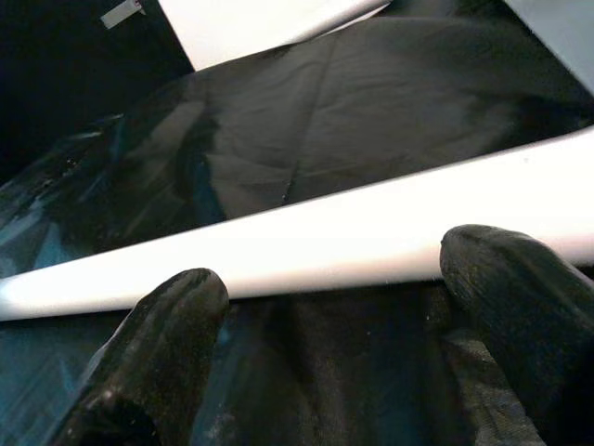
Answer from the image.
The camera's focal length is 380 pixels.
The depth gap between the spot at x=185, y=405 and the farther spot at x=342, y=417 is forty-six millimetres.
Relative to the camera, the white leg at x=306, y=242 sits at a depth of one hundred twenty-five millimetres.
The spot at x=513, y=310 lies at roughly seventy-one millimetres from the camera.
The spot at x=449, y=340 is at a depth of one hundred nineteen millimetres.
